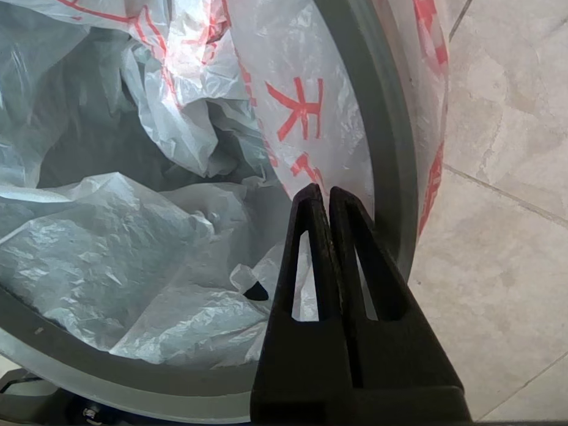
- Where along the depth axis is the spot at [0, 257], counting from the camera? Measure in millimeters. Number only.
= 204
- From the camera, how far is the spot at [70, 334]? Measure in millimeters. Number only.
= 207
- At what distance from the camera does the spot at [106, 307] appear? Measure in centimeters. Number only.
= 21.3
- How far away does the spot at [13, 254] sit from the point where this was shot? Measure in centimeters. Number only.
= 20.6
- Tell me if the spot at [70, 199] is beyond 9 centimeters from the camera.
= yes
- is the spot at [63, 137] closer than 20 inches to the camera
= yes
